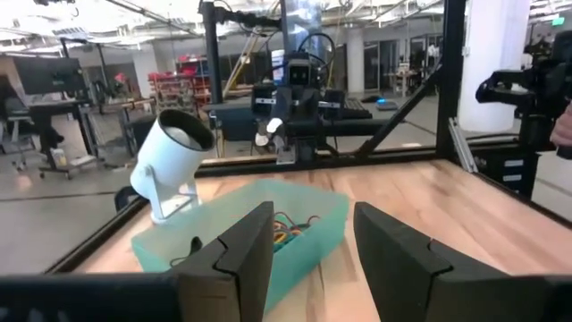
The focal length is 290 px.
* **hand lateral shift for the mint-green bin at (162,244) (inches; use signs: + is right):** -6.9
* **tool-frame up/down offset to the mint-green bin (inches; positive means down):** 6.7
* **approach-axis distance from fingertips to the mint-green bin (inches):** 8.6
